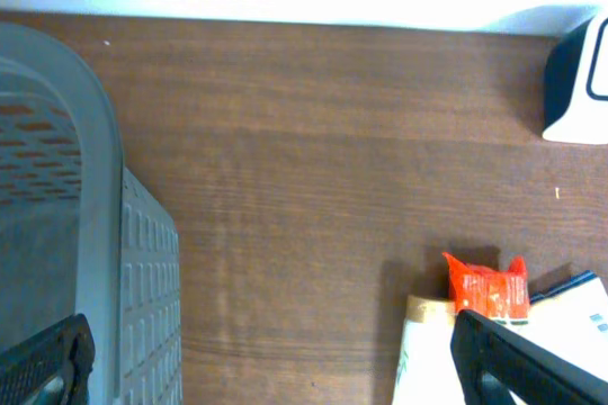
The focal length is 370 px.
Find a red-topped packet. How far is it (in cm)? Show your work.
Position in the image: (490, 291)
Edges: (449, 287), (526, 291)
Apparent size = √((526 - 449)² + (291 - 287)²) = 77 px
Real size ≈ 7.7 cm
Distance = focal length × real size / apparent size = 370 × 7.7 / 77 = 37.0 cm
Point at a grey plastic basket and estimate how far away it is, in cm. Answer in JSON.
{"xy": [46, 236], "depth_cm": 43.1}
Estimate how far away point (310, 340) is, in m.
0.41
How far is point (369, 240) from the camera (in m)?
0.43
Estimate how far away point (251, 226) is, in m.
0.43
